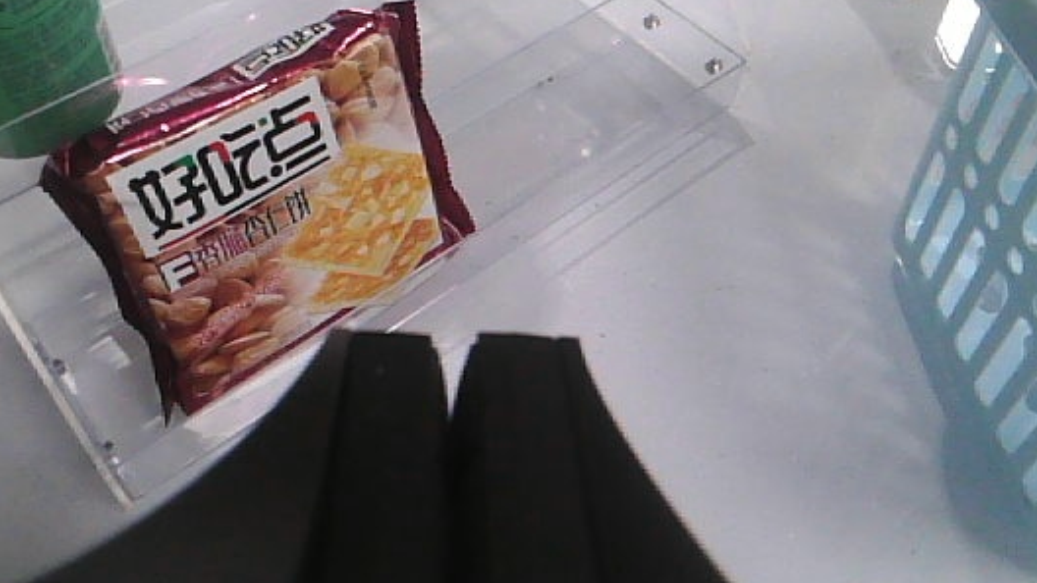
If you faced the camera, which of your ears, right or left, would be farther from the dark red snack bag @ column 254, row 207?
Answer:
left
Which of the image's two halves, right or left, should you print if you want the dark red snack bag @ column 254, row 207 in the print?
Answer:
left
